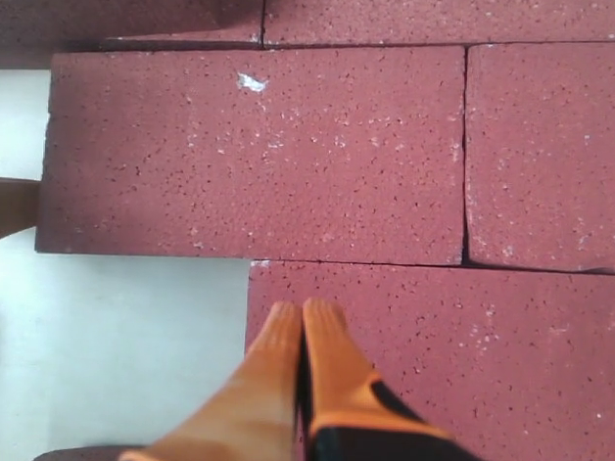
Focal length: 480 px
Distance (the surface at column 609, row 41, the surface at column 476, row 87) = 71 mm
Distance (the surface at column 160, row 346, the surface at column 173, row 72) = 172 mm
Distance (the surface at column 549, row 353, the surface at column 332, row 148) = 150 mm
